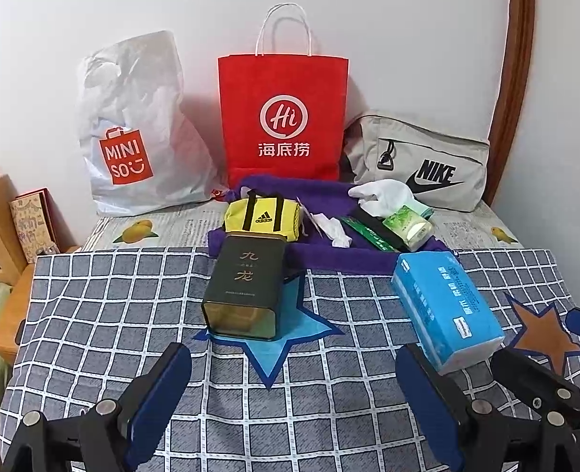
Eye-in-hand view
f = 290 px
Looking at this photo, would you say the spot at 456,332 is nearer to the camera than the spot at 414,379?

no

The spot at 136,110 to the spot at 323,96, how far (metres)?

0.318 meters

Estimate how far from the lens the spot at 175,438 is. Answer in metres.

0.212 meters

